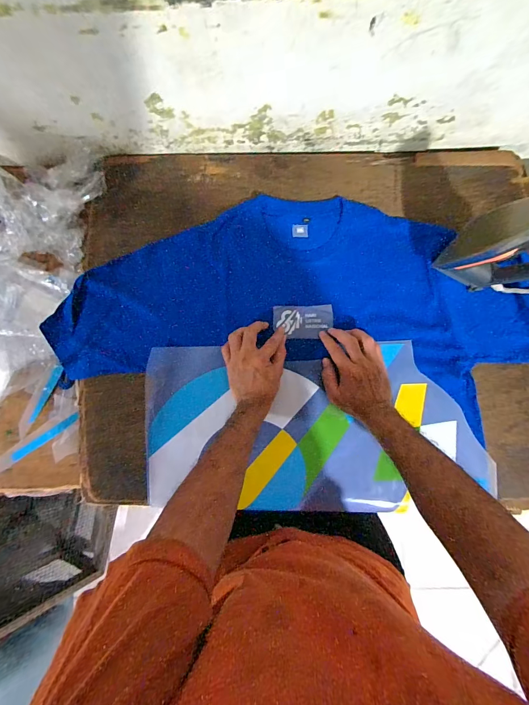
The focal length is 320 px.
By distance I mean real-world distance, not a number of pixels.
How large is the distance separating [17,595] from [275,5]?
5.220ft

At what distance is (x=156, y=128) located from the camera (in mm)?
538

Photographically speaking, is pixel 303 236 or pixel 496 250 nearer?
pixel 496 250

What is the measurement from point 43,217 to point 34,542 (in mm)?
1131

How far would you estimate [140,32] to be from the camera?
38.7 cm

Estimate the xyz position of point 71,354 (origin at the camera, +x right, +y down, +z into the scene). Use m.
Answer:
(-0.338, 0.003, 0.564)

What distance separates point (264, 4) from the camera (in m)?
0.360

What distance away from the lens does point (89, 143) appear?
0.568 m

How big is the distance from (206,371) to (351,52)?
0.495 meters

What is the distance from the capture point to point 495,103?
0.505 m

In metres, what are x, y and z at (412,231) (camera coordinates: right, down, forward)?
(0.257, -0.211, 0.561)

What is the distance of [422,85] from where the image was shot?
0.472m

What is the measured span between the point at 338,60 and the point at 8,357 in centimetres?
70.0

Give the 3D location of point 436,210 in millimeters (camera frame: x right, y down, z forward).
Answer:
(305, -251, 571)

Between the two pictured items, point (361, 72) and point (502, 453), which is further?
point (502, 453)

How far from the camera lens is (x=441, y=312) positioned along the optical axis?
0.567m

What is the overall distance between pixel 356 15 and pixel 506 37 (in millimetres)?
208

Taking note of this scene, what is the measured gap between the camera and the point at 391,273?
0.577 meters

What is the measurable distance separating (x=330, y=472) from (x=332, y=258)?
374 millimetres

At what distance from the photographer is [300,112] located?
511mm
